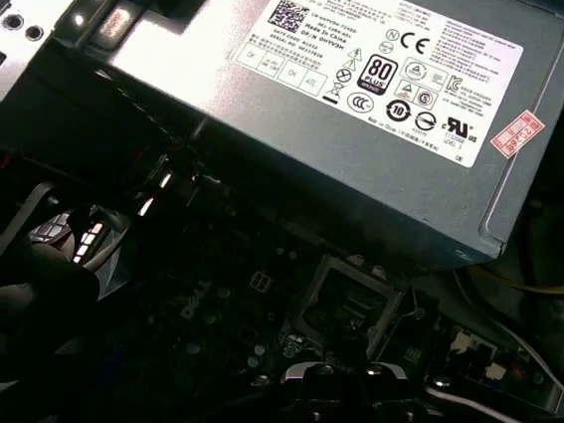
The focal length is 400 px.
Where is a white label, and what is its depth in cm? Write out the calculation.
Pixel: (383, 59)
Edges: (266, 7), (497, 108)
Size in pixels = sqrt((497 - 266)**2 + (108 - 7)**2) = 252 px
Real size ~ 7.7 cm
Distance = focal length * real size / size in pixels = 400 * 7.7 / 252 = 12.2 cm
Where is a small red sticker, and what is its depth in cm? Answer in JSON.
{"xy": [517, 135], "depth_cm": 11.0}
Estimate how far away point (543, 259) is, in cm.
24.8
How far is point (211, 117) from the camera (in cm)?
11.8
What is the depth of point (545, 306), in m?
0.239
